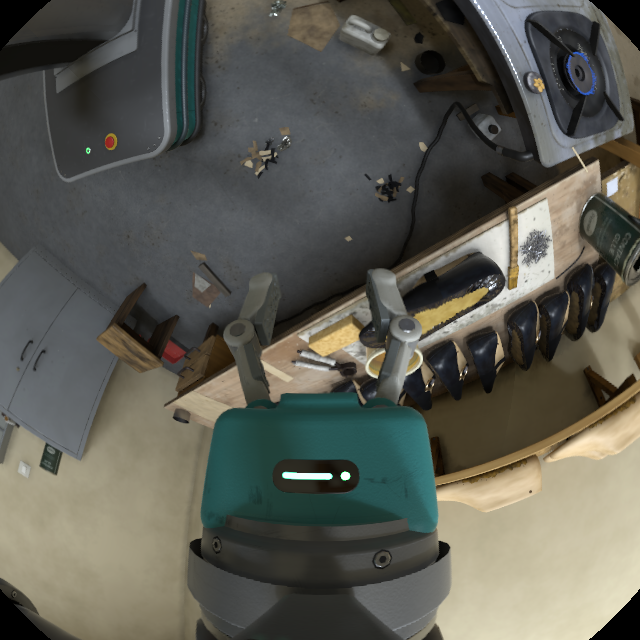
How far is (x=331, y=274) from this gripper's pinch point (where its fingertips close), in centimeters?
94.4

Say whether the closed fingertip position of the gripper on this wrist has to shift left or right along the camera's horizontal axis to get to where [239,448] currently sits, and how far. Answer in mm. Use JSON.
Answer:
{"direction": "left", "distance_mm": 20}

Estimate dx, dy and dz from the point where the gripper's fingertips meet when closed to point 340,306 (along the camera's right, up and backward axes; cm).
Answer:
(3.6, 1.2, -34.1)

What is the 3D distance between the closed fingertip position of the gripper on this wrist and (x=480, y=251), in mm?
371

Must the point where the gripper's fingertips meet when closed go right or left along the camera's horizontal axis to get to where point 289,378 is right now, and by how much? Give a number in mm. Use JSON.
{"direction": "left", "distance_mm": 82}

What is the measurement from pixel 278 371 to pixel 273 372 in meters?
0.015

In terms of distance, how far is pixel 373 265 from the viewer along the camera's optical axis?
3.304 feet

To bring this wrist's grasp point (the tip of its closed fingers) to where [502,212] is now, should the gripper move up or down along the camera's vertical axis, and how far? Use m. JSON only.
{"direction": "up", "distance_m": 0.159}

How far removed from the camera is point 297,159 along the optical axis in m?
0.696

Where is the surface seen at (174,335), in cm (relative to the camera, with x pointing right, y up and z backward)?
(-89.2, -9.5, -136.6)

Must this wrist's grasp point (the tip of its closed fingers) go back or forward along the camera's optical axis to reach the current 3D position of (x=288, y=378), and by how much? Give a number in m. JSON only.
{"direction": "forward", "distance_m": 0.535}

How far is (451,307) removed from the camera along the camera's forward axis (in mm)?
342

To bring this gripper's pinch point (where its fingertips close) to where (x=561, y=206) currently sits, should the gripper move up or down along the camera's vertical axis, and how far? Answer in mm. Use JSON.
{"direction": "up", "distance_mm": 188}

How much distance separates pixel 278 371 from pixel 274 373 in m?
0.016

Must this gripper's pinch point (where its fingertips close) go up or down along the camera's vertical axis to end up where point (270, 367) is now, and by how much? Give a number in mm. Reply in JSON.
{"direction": "down", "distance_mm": 132}

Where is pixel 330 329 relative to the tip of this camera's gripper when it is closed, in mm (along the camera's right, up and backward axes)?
(19, -31, -361)

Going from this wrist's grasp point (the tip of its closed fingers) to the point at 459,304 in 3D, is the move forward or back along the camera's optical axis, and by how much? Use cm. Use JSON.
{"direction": "forward", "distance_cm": 21.8}

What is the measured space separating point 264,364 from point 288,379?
89 millimetres

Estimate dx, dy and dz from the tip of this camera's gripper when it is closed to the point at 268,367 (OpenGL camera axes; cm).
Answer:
(-13.0, -13.2, -49.7)

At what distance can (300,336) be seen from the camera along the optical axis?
51.9 centimetres
